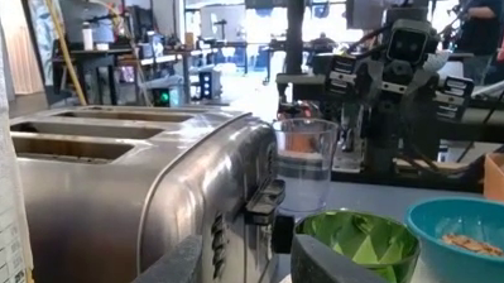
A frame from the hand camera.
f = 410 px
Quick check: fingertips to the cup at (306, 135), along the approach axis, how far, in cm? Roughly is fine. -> Around 40 cm.
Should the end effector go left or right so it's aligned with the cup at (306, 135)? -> Right.
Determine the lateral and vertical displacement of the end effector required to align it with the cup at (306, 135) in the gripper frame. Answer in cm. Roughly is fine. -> Right: 10 cm / down: 6 cm.
